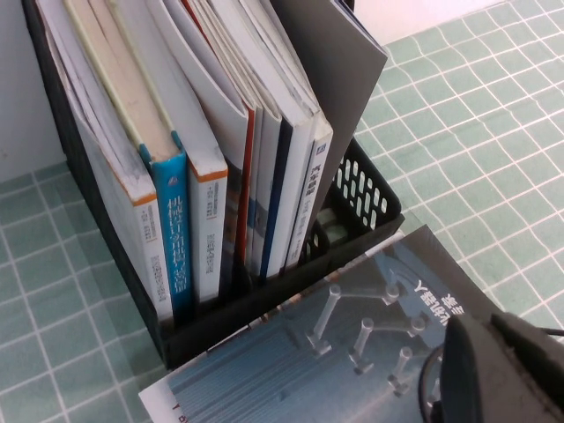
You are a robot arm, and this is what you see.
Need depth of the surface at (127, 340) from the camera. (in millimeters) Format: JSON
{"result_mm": 516}

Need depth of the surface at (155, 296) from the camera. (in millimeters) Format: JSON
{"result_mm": 389}

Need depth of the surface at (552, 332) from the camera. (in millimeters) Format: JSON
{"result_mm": 559}

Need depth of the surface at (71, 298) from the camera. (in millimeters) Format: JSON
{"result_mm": 531}

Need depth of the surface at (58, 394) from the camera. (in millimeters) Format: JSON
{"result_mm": 483}

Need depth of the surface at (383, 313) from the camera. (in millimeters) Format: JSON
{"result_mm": 501}

